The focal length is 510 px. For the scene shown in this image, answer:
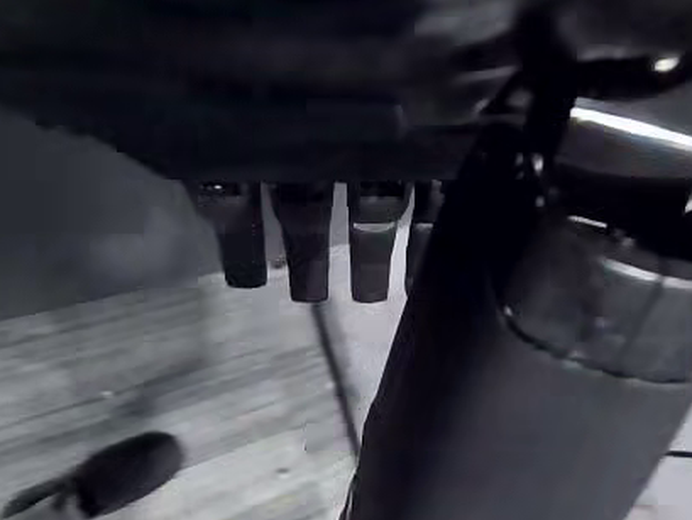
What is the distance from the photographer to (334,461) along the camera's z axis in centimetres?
71.4

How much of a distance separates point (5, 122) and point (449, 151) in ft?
0.581

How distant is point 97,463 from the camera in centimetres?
59.0

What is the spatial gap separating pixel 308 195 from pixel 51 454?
618 millimetres

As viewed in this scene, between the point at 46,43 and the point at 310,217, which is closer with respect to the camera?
the point at 46,43

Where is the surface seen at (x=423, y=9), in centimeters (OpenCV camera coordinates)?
(0.7, -2.2, 5.0)

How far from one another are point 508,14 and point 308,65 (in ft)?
0.065

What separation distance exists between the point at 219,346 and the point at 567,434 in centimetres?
68.8

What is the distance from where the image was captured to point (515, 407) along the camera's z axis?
0.176ft

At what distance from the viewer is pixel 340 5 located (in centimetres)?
5.0

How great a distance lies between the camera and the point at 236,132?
0.069 meters

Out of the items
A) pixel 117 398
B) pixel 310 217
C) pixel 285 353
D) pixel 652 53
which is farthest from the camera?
pixel 285 353

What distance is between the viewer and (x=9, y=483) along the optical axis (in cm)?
57.2

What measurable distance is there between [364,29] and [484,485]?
5.1cm

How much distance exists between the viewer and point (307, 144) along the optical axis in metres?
0.071

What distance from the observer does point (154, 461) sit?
603 mm

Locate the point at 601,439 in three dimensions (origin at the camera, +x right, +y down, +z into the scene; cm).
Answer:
(2.8, 2.0, 5.3)

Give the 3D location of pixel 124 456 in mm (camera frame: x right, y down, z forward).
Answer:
(-262, 233, 601)

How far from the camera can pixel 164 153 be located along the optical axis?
7.4cm

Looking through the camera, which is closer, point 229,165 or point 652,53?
point 652,53

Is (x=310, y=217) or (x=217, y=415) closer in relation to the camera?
(x=310, y=217)

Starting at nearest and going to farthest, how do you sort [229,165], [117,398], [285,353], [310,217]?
[229,165]
[310,217]
[117,398]
[285,353]

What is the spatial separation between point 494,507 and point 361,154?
0.162 ft
